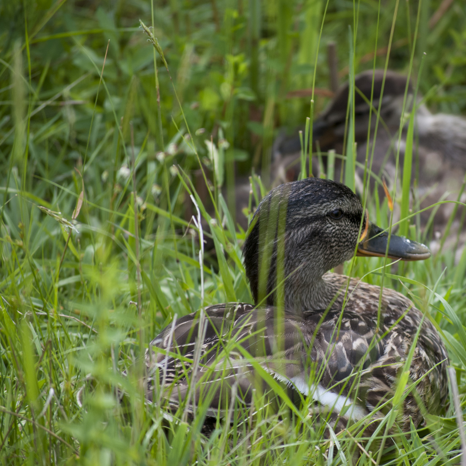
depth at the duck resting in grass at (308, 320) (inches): 26.9
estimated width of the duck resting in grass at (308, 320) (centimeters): 17.9
